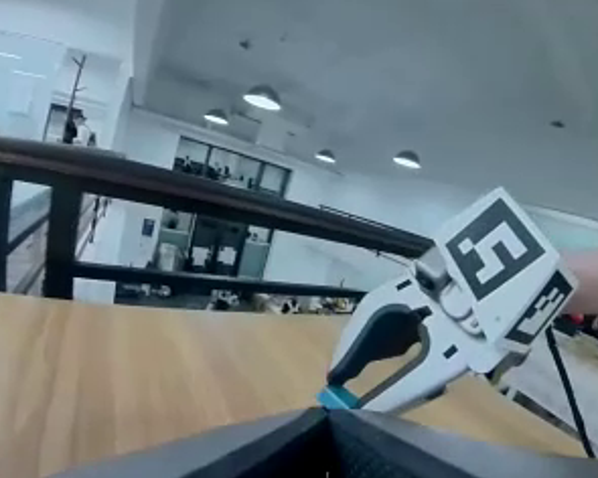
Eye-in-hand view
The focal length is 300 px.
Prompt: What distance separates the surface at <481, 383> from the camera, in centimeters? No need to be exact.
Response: 60 cm from the camera.

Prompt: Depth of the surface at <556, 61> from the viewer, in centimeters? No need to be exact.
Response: Estimated at 252 cm.

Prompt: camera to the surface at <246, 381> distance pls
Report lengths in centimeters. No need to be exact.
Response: Its depth is about 43 cm.

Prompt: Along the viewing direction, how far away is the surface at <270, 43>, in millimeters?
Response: About 4124 mm.

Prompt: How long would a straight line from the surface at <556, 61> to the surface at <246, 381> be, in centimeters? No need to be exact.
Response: 424 cm

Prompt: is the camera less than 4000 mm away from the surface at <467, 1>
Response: Yes

